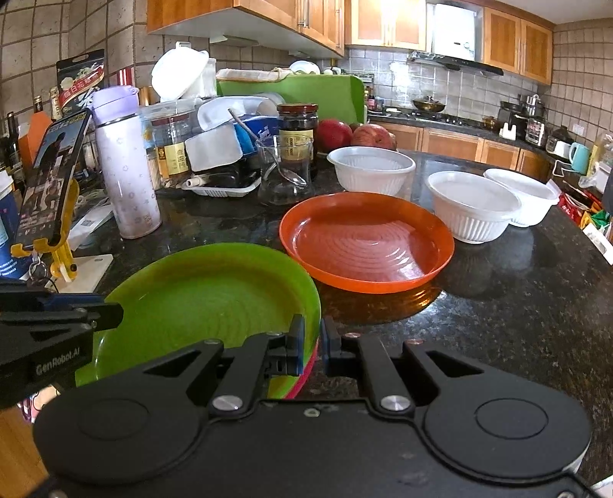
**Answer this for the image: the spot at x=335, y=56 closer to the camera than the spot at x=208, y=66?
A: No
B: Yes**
A

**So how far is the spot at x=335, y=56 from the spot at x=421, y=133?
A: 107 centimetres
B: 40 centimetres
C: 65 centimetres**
A

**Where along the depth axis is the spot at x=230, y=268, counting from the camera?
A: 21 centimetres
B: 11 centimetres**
A

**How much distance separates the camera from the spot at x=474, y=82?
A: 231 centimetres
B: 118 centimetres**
A

